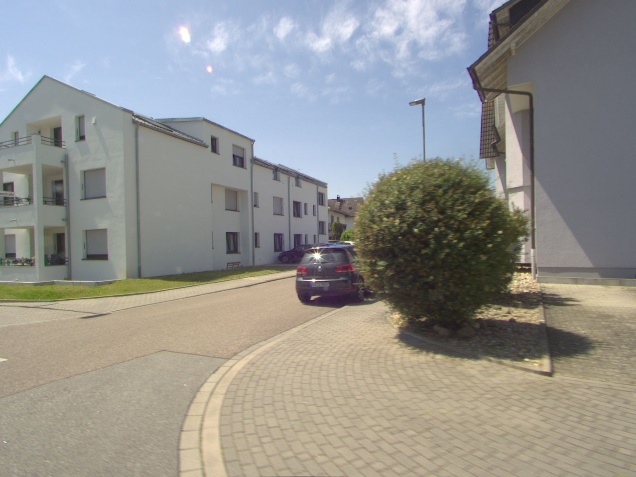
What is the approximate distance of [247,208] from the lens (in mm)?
27720

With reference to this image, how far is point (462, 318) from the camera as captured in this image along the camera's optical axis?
603cm

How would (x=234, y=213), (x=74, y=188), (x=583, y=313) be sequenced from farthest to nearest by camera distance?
(x=234, y=213)
(x=74, y=188)
(x=583, y=313)

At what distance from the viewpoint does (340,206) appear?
243 ft

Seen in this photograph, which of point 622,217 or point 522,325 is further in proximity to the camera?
point 622,217

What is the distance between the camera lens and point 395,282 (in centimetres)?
561

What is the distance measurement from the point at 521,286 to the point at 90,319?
11.7 metres

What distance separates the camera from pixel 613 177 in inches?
464

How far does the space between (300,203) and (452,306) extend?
101 ft

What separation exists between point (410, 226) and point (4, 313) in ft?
32.7

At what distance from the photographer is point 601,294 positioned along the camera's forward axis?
32.7 ft

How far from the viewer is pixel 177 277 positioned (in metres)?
18.2

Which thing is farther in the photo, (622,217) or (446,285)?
(622,217)

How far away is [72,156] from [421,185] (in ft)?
64.9

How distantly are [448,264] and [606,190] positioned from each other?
962 cm

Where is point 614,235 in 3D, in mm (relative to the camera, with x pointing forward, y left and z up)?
(11794, -8602, 74)

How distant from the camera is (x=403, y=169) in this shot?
5.53m

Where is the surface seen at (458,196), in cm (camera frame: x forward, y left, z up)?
(550, -193, 56)

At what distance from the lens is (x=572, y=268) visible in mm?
12262

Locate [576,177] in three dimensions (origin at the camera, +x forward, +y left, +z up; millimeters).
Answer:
(12204, -7772, 1757)

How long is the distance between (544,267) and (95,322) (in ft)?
41.5

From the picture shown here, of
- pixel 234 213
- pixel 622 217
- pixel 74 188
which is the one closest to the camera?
pixel 622 217
